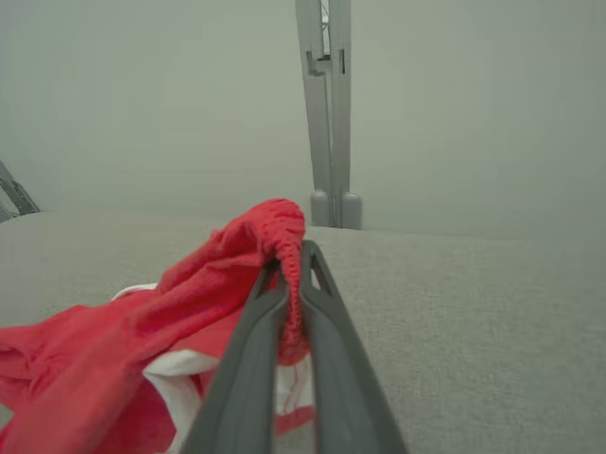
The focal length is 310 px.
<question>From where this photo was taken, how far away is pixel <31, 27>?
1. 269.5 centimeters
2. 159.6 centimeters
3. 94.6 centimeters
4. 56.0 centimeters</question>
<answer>4</answer>
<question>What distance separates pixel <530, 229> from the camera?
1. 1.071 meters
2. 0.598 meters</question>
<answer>2</answer>
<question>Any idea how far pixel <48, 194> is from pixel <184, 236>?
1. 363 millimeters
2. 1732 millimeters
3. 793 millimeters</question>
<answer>3</answer>
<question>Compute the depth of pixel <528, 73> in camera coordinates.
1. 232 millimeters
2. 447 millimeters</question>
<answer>2</answer>
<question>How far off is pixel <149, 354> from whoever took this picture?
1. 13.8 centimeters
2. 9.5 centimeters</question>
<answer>1</answer>
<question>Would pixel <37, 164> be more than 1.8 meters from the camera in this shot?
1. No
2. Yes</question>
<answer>1</answer>
